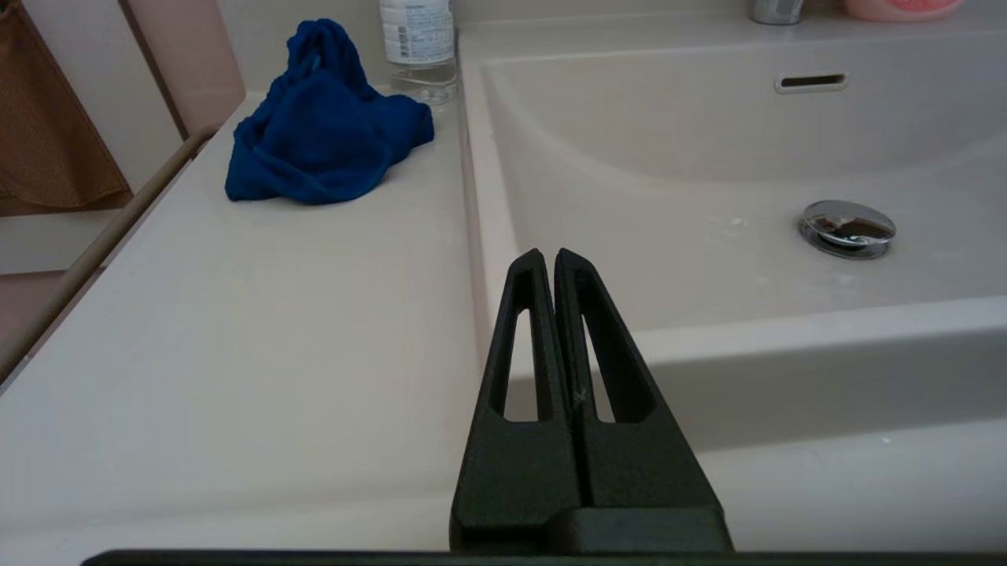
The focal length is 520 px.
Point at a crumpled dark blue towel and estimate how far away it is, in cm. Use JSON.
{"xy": [319, 126], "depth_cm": 34.6}
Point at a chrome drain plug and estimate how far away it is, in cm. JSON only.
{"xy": [847, 227], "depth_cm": 41.0}
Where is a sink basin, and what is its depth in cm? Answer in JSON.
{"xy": [708, 156], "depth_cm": 46.8}
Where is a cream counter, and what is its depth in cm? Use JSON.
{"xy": [237, 338], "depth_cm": 25.6}
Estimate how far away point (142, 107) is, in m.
0.519
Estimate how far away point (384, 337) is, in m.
0.254
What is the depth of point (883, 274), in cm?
38.4
